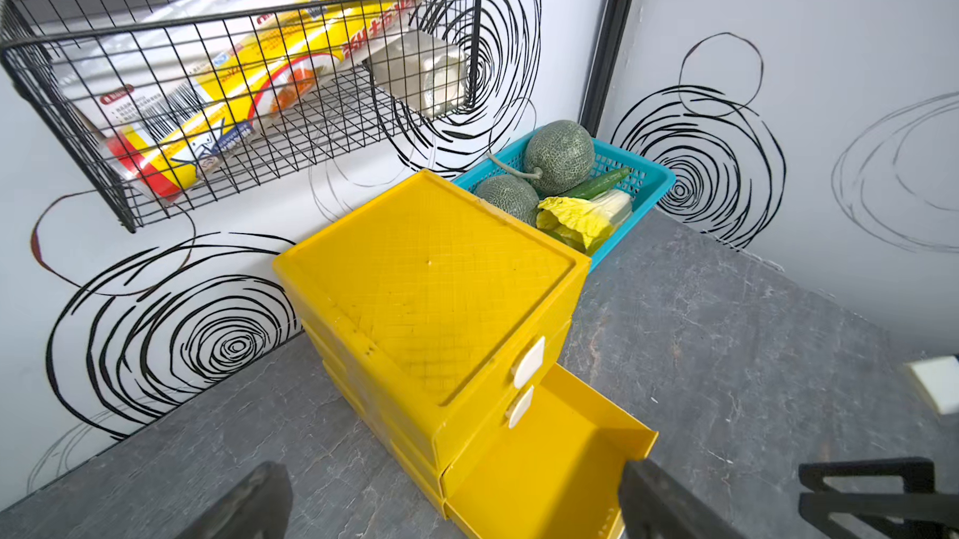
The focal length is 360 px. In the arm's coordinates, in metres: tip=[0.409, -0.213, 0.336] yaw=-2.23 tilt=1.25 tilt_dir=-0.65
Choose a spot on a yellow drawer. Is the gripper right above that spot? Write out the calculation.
Yellow drawer: pixel (430, 288)
Spot straight below the gripper: below the image
Error right in the image ≈ -0.020 m
Error up in the image ≈ 0.162 m
Image right, in the arm's axes = (cos(yaw), sin(yaw)) = (cos(-2.23), sin(-2.23)) = (-0.612, -0.790)
Image up, in the arm's axes = (-sin(yaw), cos(yaw)) = (0.790, -0.612)
Move = error right × image right + error up × image up = -0.020 × (-0.612, -0.790) + 0.162 × (0.790, -0.612) = (0.140, -0.083) m
Target = tip + move = (0.409, -0.213) + (0.140, -0.083) = (0.549, -0.296) m
Distance to move = √(0.140² + (-0.083)²) = 0.163 m
Lined up (within 0.02 m)? 0.163 ≥ 0.02, so no
